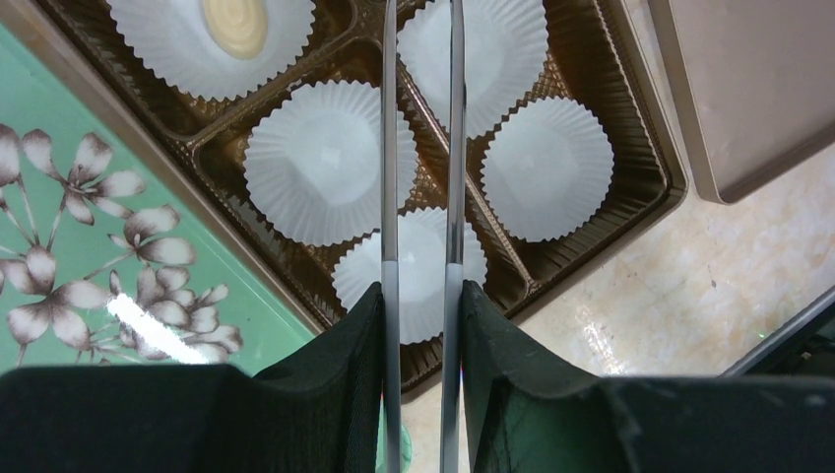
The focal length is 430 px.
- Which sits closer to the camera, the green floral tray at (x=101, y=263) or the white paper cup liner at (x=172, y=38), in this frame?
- the white paper cup liner
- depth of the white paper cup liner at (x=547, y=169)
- 0.261 m
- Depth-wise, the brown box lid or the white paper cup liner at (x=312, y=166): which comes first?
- the white paper cup liner
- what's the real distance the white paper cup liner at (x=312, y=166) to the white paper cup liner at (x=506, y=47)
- 0.121 m
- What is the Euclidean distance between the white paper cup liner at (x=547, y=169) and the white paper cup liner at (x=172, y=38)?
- 0.207 m
